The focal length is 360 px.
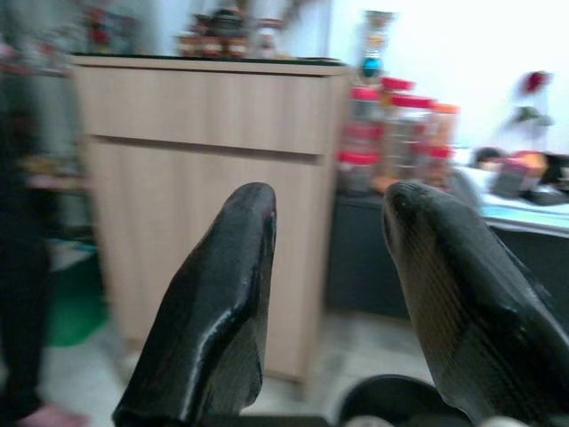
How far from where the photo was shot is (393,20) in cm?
107.7

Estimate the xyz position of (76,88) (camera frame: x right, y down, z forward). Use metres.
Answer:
(-0.465, -0.271, 0.806)

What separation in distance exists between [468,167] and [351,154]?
1.253ft

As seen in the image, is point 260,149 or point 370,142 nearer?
point 260,149

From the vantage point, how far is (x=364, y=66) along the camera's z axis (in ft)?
3.670

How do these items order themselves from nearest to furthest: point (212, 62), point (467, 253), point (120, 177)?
point (467, 253) → point (212, 62) → point (120, 177)

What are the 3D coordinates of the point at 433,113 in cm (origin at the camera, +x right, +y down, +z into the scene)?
(37.2, -23.6, 88.6)

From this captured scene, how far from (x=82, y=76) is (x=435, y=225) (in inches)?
36.00

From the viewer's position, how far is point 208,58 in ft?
2.369

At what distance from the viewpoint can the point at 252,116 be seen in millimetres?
706

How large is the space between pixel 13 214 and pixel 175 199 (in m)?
0.349

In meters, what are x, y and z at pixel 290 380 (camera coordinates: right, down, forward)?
(0.020, 0.500, 1.045)

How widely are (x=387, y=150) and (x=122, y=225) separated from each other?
697 millimetres

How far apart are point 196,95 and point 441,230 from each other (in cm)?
72.9

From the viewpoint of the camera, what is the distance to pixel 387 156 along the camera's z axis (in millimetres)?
933

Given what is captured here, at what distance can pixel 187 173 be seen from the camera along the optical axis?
2.617 feet

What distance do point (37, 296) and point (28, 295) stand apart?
0.062 ft

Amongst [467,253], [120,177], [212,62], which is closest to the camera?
[467,253]

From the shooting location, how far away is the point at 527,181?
84.0cm

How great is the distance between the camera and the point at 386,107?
911mm

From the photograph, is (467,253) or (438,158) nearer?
(467,253)

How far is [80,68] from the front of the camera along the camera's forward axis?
0.790 m

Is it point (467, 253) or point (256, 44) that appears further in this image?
point (256, 44)
